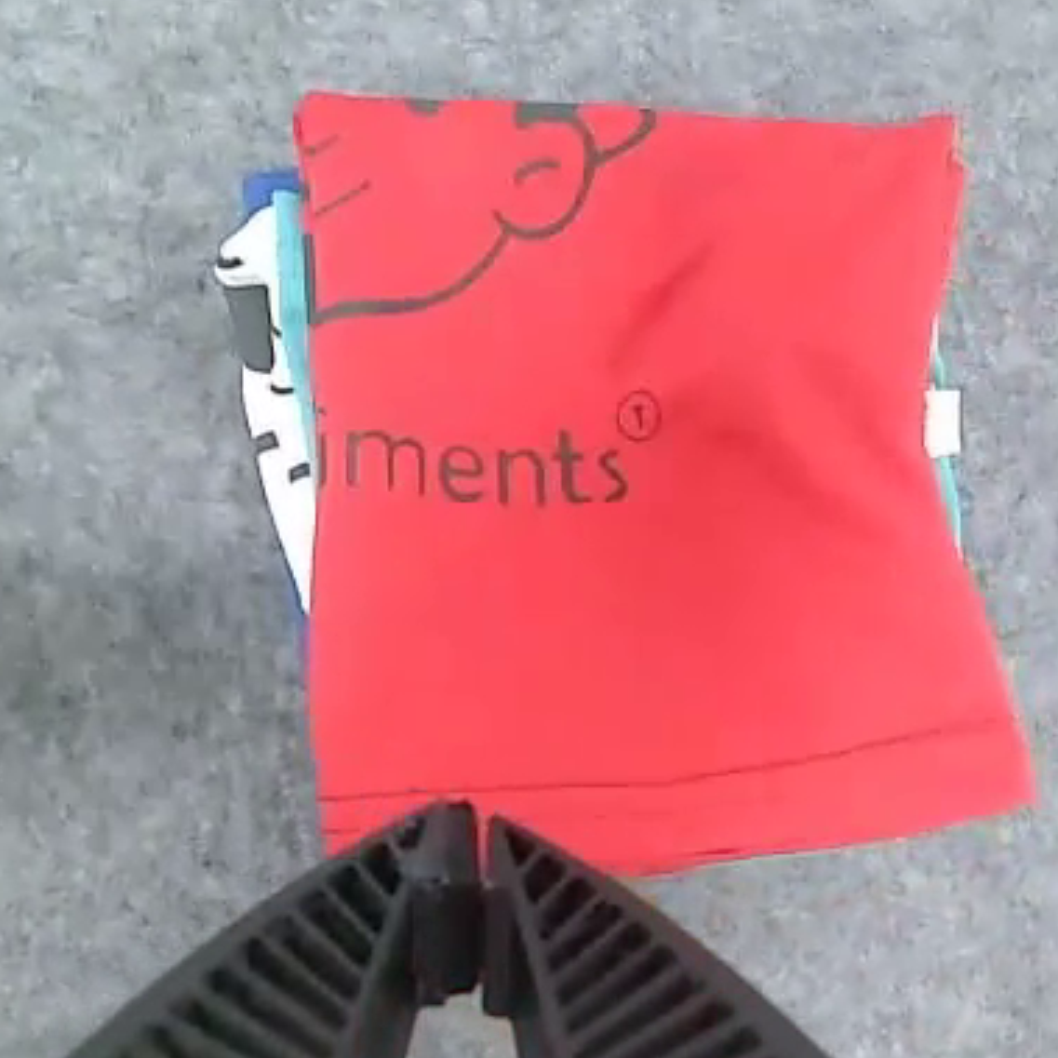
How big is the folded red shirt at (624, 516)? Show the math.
Physical size ~ 16.6 cm
Endpoints: (577, 107), (666, 870)
Size in the image = sqrt((666 - 577)**2 + (870 - 107)**2) = 768 px
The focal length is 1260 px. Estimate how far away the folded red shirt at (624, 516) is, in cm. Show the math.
Depth = focal length * physical size / size in the image = 1260 * 16.6 / 768 = 27.2 cm
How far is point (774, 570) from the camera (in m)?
0.268
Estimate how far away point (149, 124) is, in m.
0.317
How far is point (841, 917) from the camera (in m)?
0.344
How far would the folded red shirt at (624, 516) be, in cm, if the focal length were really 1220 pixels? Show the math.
Depth = focal length * physical size / size in the image = 1220 * 16.6 / 768 = 26.4 cm
